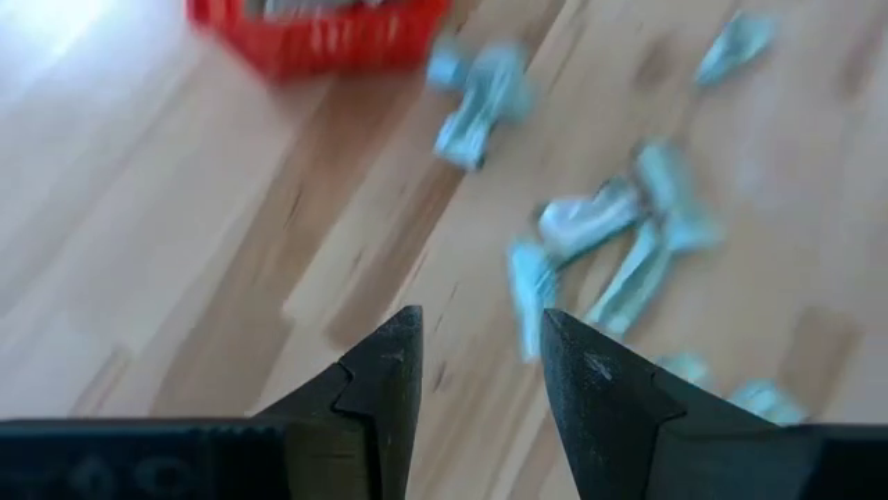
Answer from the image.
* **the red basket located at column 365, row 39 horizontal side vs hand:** left
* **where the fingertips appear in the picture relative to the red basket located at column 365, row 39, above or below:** below
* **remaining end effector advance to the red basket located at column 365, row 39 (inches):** 5.6
